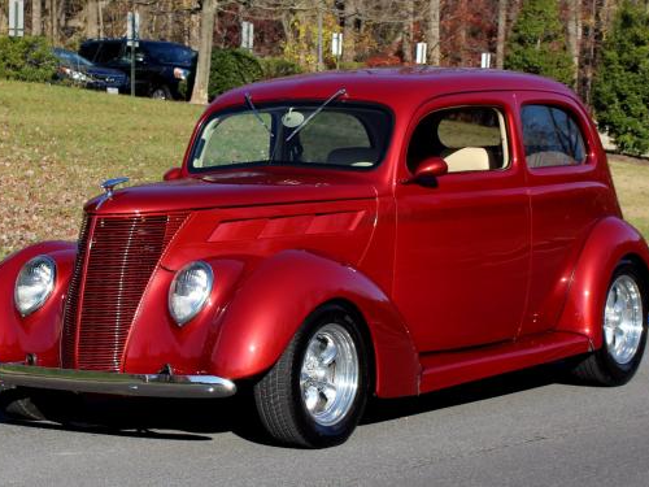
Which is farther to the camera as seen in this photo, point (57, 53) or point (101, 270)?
point (57, 53)

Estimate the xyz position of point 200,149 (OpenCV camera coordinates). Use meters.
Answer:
(-0.78, -0.59, 9.09)

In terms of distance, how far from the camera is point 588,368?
9565 millimetres

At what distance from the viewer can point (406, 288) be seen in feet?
26.4

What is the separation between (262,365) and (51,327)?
1.32 meters

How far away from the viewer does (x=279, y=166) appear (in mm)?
8427

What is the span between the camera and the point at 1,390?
7581 millimetres

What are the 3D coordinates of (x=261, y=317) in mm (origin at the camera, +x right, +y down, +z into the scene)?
(-300, 352, 6837)

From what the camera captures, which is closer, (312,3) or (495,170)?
(495,170)

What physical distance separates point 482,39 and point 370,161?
51.5 m

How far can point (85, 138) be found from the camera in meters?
25.0

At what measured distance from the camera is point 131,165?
2355 centimetres

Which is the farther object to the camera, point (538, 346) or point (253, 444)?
point (538, 346)

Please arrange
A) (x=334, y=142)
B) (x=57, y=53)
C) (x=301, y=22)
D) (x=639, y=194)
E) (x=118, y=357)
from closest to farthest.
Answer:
(x=118, y=357) → (x=334, y=142) → (x=639, y=194) → (x=57, y=53) → (x=301, y=22)

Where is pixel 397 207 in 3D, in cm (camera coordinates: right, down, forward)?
(41, -20, 804)

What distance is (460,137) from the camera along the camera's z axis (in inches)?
353

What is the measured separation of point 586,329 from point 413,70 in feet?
6.50

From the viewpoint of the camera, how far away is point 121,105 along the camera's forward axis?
29.8 meters

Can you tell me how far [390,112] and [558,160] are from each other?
1720 millimetres

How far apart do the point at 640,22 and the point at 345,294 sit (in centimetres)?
3111

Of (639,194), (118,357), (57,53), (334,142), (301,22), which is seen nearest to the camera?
(118,357)

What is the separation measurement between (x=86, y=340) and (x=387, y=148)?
6.98 feet

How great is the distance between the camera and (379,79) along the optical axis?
28.6 ft
